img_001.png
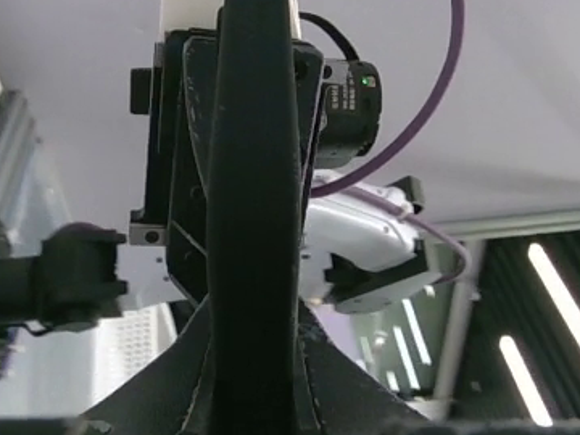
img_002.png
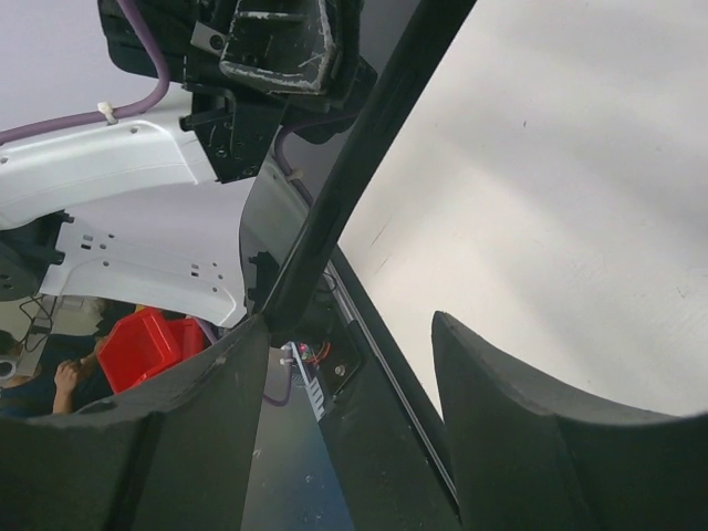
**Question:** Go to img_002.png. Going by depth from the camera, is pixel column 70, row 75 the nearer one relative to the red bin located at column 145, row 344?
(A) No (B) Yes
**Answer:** B

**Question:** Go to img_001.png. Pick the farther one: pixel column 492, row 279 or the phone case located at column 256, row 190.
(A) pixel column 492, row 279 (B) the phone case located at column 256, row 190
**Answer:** A

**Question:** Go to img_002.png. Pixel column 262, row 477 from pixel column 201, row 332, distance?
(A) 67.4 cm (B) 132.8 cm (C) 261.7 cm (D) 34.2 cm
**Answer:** D

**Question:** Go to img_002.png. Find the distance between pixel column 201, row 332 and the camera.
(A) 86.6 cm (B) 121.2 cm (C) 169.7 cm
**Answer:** A

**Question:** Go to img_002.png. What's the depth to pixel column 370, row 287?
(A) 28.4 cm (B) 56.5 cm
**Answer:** B

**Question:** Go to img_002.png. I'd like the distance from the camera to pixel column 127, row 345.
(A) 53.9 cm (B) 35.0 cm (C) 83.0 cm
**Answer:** C

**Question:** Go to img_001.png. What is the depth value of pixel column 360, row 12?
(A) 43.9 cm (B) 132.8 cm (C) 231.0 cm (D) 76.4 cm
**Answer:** D

